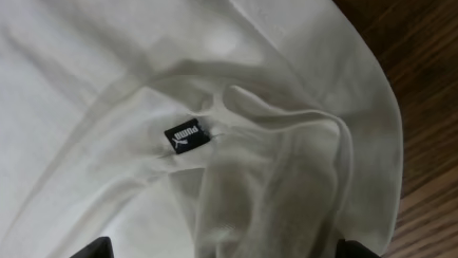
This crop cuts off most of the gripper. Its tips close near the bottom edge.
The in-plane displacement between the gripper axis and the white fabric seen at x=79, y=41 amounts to 7.8 cm to the left and 3.9 cm up.
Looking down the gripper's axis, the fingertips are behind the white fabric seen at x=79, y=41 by 10.4 cm.
